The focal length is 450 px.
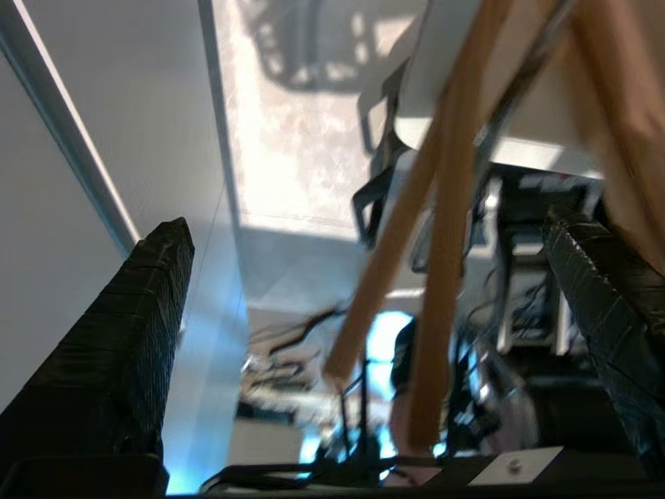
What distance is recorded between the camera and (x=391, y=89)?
0.786m

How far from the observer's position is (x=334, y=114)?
850 millimetres

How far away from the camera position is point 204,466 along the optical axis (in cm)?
102.5

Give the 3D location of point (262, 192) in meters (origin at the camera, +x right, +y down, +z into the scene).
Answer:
(-0.170, -0.138, 1.072)

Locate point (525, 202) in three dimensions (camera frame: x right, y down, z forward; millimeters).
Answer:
(265, -66, 620)

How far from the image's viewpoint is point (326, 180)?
1.011 meters

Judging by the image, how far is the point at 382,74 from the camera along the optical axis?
764 mm

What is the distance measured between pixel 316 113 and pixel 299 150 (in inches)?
4.21

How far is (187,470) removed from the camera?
2.814ft

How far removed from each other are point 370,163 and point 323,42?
0.282m

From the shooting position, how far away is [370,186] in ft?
2.304

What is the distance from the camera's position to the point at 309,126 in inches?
34.63

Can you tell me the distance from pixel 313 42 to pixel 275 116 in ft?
0.572
